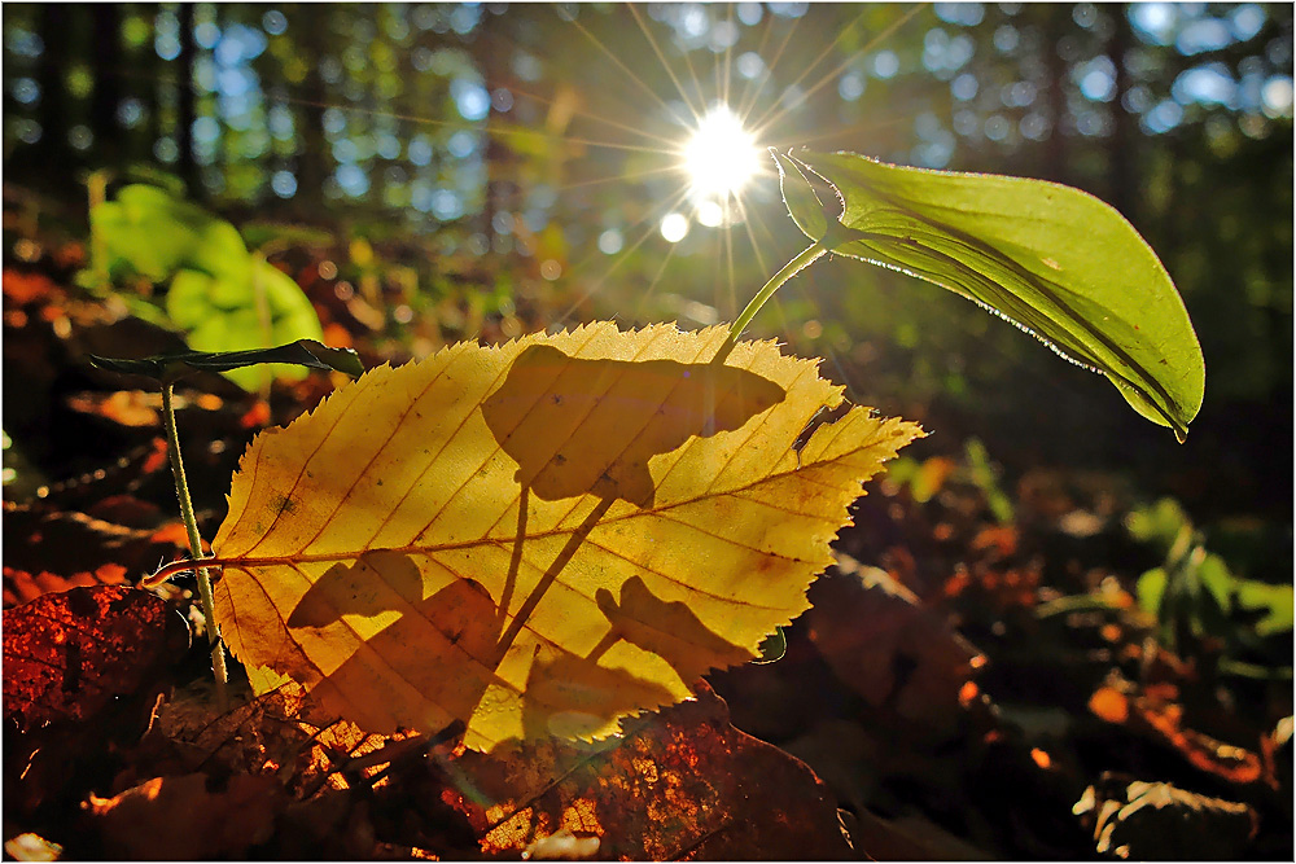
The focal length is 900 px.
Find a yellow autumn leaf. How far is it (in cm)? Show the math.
Pixel: (539, 530)
Opposite edges: (218, 602), (918, 432)
Span in the image = sqrt((918 - 218)^2 + (602 - 432)^2) = 720 px
Actual span: about 7.9 cm
Distance = focal length * actual span / span in the image = 900 * 7.9 / 720 = 9.9 cm
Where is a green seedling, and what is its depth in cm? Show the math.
Pixel: (217, 363)
Opposite edges: (222, 707), (232, 352)
Span in the image = sqrt((232 - 222)^2 + (707 - 352)^2) = 355 px
Actual span: about 4.1 cm
Distance = focal length * actual span / span in the image = 900 * 4.1 / 355 = 10.4 cm
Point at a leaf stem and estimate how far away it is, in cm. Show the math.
Pixel: (193, 544)
Opposite edges: (162, 384), (224, 707)
Span in the image = sqrt((224 - 162)^2 + (707 - 384)^2) = 329 px
Actual span: about 3.7 cm
Distance = focal length * actual span / span in the image = 900 * 3.7 / 329 = 10.1 cm
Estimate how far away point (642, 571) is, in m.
0.098
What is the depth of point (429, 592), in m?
0.098
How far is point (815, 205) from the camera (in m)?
0.100
